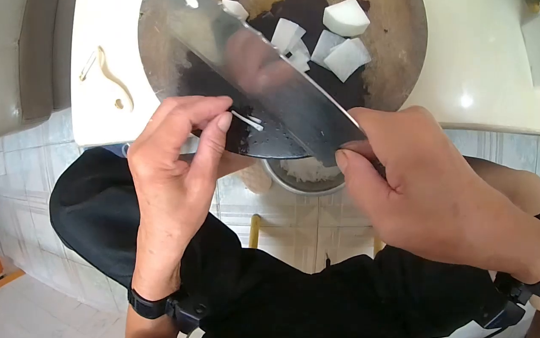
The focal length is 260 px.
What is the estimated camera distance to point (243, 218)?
793mm

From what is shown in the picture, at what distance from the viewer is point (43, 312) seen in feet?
2.906

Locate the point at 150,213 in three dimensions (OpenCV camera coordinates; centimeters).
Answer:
(-8.8, 3.3, 17.7)

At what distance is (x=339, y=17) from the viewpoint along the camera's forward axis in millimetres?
181

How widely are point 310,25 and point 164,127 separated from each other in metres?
0.161

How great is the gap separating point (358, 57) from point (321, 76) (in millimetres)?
39

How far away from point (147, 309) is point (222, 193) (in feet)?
1.863

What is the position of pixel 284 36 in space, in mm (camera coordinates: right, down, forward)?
(16, -119, 216)

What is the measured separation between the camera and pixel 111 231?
0.255m

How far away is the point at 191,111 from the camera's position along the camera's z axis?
175mm

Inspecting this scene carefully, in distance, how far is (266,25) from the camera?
0.734 feet

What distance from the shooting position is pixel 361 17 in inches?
7.00

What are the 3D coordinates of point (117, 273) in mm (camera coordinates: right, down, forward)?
(-192, 137, 276)

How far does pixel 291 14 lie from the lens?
0.715 ft

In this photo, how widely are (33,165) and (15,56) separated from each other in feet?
2.679

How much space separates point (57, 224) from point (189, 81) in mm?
248

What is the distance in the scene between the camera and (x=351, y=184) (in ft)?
0.474
